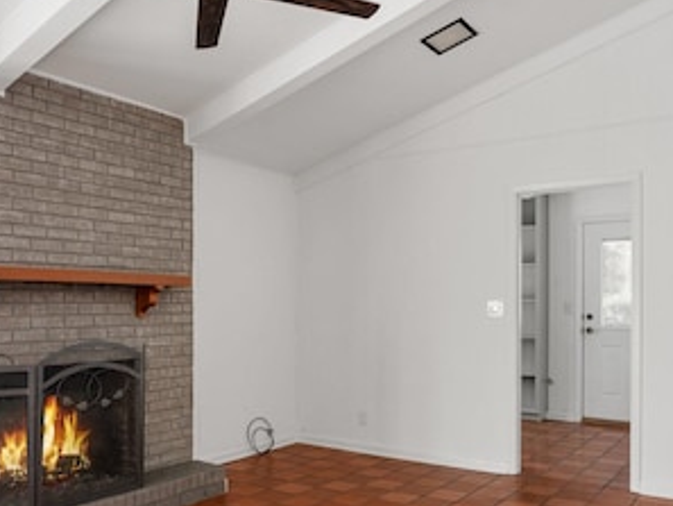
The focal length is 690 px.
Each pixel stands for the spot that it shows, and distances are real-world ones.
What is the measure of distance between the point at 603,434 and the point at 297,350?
3058 mm

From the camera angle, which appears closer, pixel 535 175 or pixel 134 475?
pixel 134 475

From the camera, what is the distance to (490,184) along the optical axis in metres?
5.33

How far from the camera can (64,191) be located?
163 inches

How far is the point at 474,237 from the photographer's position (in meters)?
5.39

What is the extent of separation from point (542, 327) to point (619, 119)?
3181mm

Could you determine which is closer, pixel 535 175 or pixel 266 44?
pixel 266 44

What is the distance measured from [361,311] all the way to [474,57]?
2.21m

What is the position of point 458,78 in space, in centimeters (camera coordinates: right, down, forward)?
(89, -126, 523)

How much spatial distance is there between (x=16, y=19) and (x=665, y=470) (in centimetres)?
465

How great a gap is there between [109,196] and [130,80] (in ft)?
2.42

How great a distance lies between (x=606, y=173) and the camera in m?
4.86

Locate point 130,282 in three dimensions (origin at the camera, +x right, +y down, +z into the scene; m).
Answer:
(-1.27, 0.19, 4.23)

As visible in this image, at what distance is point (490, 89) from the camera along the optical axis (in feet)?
17.5

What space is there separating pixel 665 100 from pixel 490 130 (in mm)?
1184

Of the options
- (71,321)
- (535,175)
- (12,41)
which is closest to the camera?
(12,41)

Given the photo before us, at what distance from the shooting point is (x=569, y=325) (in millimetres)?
7397

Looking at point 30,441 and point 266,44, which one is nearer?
point 30,441

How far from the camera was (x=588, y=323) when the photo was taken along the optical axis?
733 cm

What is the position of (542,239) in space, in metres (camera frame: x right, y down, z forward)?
(2.20, -0.12, 7.55)

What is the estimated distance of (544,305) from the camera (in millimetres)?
7542

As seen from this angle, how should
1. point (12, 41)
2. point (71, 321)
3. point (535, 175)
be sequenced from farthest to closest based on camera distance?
point (535, 175), point (71, 321), point (12, 41)

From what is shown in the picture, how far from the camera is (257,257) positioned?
19.4ft
